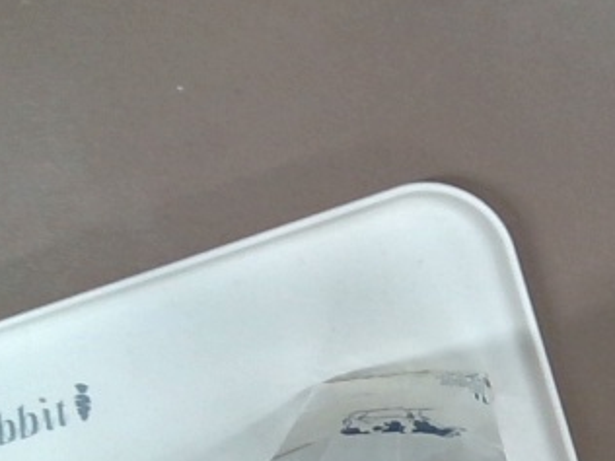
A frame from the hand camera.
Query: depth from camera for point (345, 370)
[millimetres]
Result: 298 millimetres
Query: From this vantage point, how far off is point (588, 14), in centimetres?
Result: 26.4 centimetres
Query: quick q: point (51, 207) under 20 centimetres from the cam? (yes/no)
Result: No
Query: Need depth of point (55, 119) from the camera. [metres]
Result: 0.313 metres
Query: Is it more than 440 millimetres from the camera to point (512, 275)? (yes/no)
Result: No
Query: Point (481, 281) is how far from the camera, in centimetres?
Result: 28.0 centimetres
